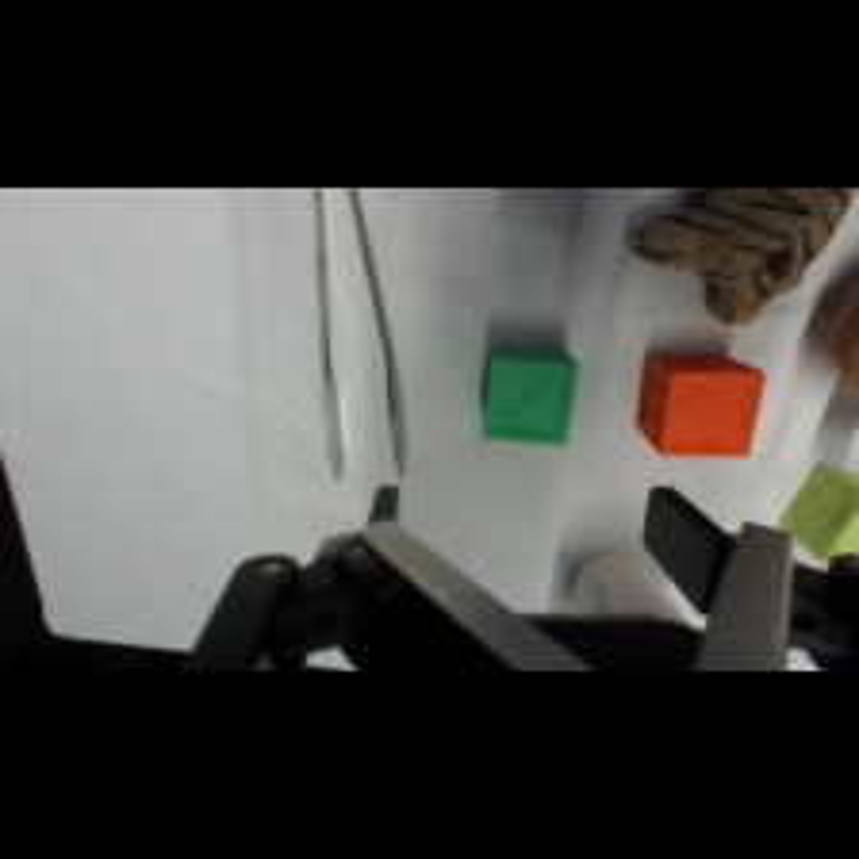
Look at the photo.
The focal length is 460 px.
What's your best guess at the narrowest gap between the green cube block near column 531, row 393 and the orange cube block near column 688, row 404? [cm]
5.3 centimeters.
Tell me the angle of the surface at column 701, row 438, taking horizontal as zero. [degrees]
1°.
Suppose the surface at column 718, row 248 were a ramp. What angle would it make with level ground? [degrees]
47°.
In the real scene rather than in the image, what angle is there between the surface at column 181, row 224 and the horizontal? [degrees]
0°.
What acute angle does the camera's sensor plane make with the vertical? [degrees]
70°.
